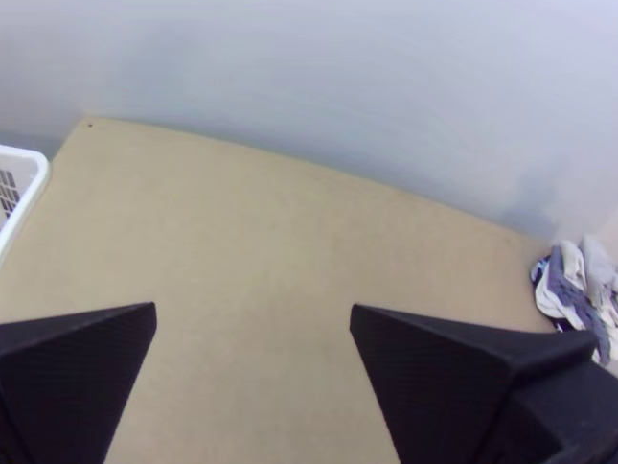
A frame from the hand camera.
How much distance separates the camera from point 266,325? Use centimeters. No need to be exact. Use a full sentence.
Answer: From the viewpoint of this photo, point 266,325 is 37 cm away.
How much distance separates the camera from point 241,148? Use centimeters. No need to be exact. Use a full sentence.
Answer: From the viewpoint of this photo, point 241,148 is 53 cm away.
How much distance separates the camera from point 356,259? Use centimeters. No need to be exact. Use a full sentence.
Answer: From the viewpoint of this photo, point 356,259 is 48 cm away.
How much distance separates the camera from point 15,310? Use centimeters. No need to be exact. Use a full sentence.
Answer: From the viewpoint of this photo, point 15,310 is 25 cm away.
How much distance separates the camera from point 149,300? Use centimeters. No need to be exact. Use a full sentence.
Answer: From the viewpoint of this photo, point 149,300 is 33 cm away.
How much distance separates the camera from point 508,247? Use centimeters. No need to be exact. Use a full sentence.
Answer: From the viewpoint of this photo, point 508,247 is 66 cm away.
